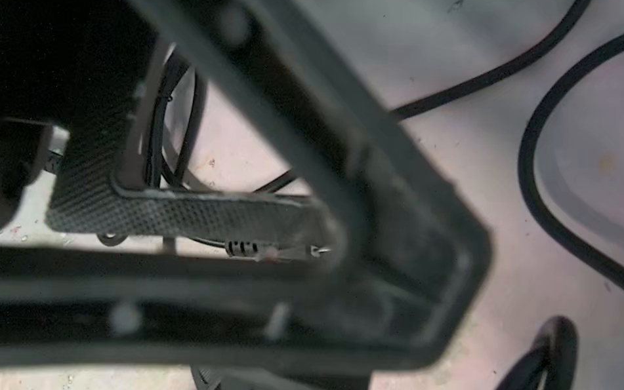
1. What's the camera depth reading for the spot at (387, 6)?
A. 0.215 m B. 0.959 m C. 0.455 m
A
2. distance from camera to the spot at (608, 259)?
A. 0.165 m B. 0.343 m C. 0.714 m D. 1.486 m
A
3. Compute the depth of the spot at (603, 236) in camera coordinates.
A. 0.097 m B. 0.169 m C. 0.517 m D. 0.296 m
B
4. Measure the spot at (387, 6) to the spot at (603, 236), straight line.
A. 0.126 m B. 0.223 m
A
